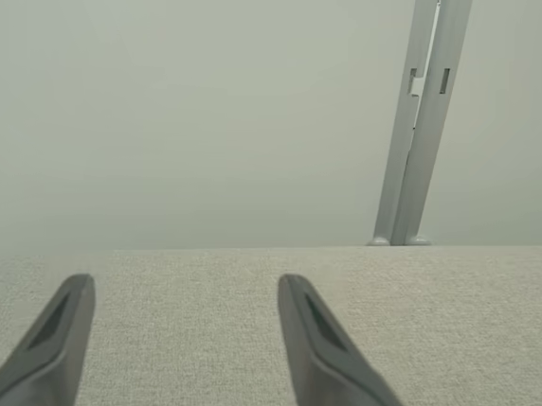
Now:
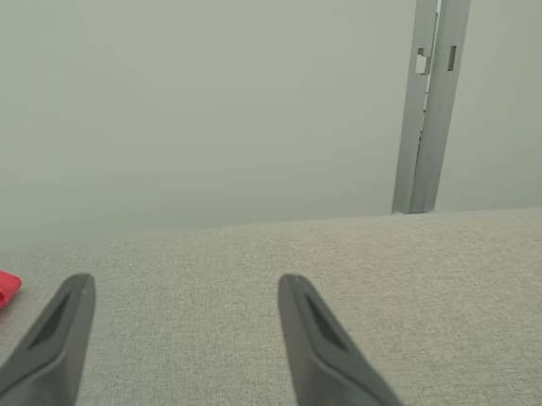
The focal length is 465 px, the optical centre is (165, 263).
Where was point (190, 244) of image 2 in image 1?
[160, 271]
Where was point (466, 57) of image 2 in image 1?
[459, 81]
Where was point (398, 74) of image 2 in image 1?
[388, 94]
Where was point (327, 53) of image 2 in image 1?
[316, 67]
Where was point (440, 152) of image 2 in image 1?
[426, 178]
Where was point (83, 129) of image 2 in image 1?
[53, 130]
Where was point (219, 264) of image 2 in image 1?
[190, 299]
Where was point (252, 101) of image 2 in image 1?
[235, 113]
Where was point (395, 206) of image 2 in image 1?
[377, 231]
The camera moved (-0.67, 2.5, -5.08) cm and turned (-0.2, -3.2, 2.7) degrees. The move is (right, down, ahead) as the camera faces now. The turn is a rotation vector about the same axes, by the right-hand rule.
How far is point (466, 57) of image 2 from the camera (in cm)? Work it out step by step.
In image 1: (459, 81)
Lens distortion: too large to triangulate
Estimated depth ≈ 67.5 cm
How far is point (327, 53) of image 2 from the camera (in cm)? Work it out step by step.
In image 1: (316, 67)
Lens distortion: small
With the camera's turn undone = (316, 67) rotated by (0.2, 3.2, -2.7) degrees = (336, 54)
Parallax in x = 336 − 327 = 9 px, too small to triangulate
Estimated depth ≈ 68.4 cm
